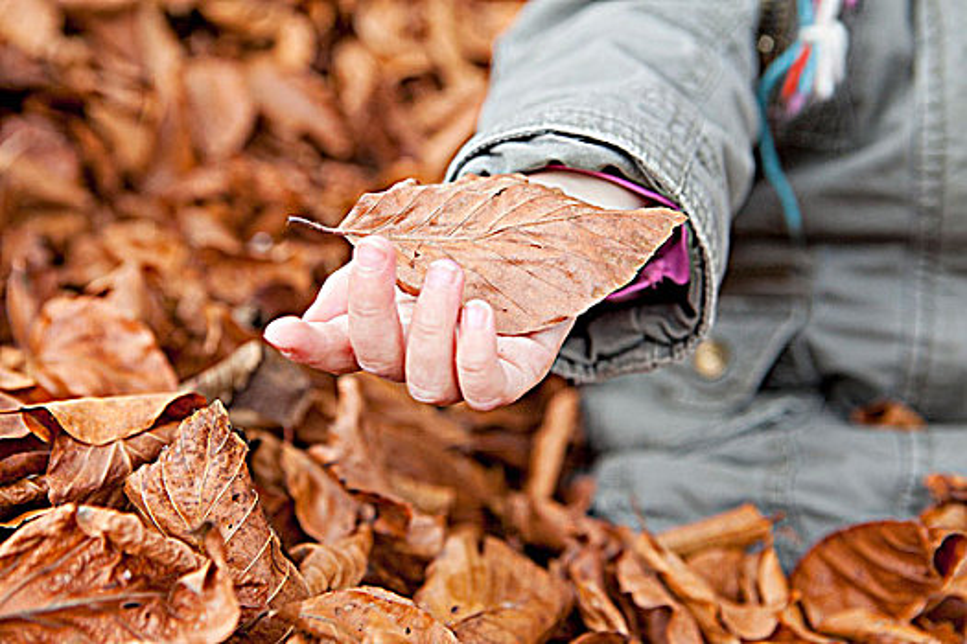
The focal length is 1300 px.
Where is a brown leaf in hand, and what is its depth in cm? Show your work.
Position in the image: (514, 245)
Endpoints: (330, 230), (647, 260)
Span in the image = sqrt((647 - 330)^2 + (260 - 230)^2) = 318 px
Physical span ≈ 8.8 cm
Distance = focal length * physical span / span in the image = 1300 * 8.8 / 318 = 36.0 cm
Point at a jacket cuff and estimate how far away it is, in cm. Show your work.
Position in the image: (651, 168)
Endpoints: (562, 109), (680, 359)
Span in the image = sqrt((680 - 562)^2 + (359 - 109)^2) = 276 px
Physical span ≈ 9.0 cm
Distance = focal length * physical span / span in the image = 1300 * 9.0 / 276 = 42.4 cm
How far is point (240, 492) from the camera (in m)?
0.350
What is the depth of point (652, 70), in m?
0.461
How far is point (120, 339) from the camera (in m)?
0.444
